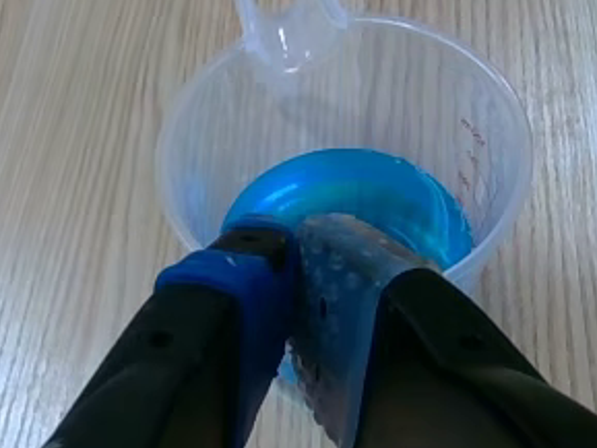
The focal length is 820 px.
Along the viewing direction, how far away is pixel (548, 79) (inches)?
Roughly 12.7 inches.
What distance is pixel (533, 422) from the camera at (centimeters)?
Roughly 7.7 centimeters.
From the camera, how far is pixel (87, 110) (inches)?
Roughly 13.2 inches.
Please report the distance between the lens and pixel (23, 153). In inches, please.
Roughly 12.8 inches.
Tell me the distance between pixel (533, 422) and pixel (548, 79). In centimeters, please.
Roughly 26.8 centimeters.
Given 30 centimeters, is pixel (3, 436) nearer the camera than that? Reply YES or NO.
YES.
